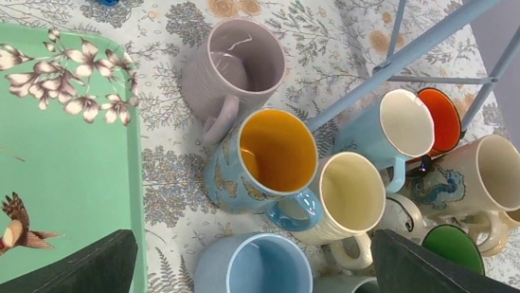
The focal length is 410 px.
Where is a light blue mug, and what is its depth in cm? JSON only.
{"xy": [253, 277], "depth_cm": 45.9}
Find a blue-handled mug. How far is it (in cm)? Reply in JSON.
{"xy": [261, 165], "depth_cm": 47.5}
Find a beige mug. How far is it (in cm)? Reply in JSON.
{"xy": [348, 189], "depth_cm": 49.3}
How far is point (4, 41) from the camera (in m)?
0.40
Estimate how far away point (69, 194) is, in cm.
39.7
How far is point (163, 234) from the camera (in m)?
0.43
